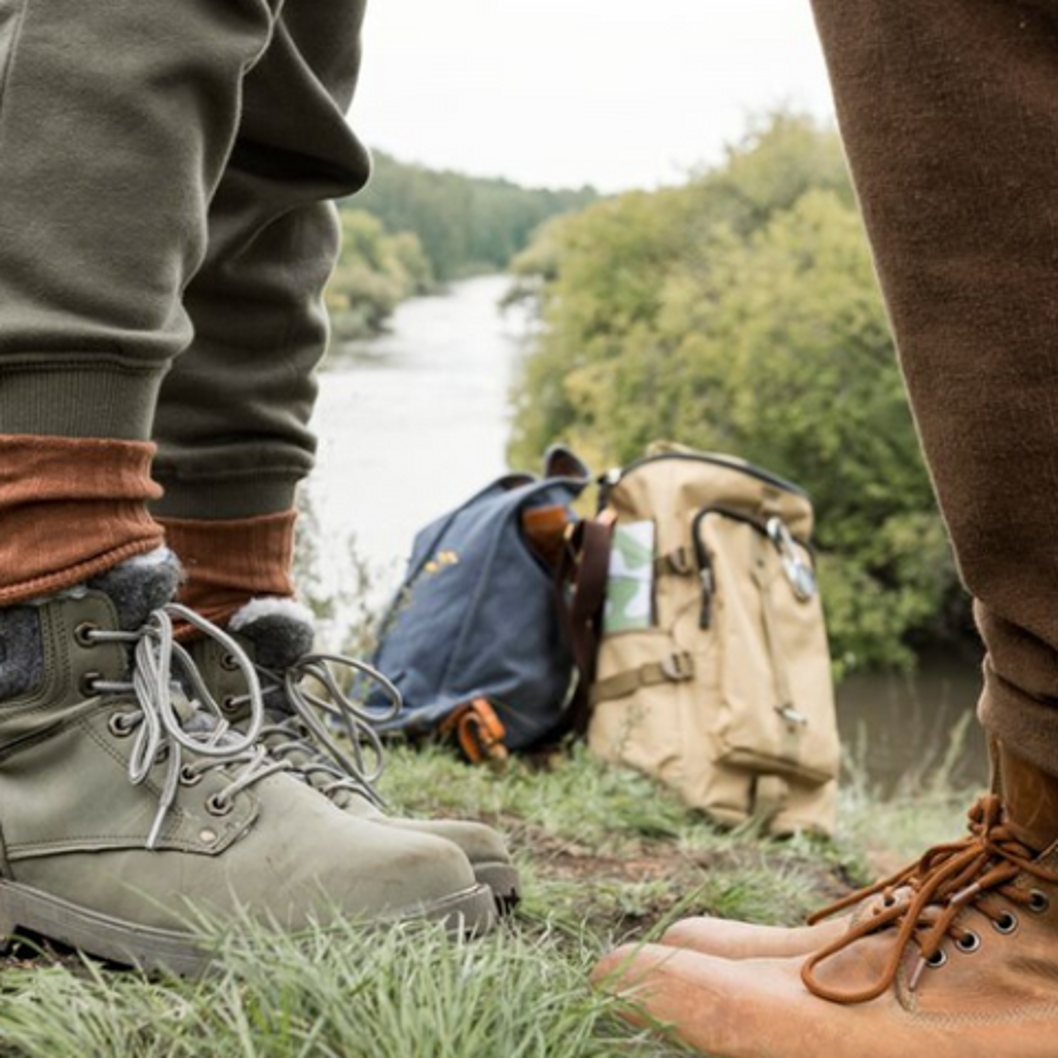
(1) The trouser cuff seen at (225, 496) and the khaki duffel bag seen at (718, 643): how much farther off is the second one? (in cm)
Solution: 93
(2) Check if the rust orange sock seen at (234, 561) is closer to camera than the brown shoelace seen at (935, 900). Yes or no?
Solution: No.
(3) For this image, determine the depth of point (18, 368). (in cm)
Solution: 118
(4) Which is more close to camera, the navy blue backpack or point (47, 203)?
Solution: point (47, 203)
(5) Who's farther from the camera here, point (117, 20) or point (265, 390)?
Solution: point (265, 390)
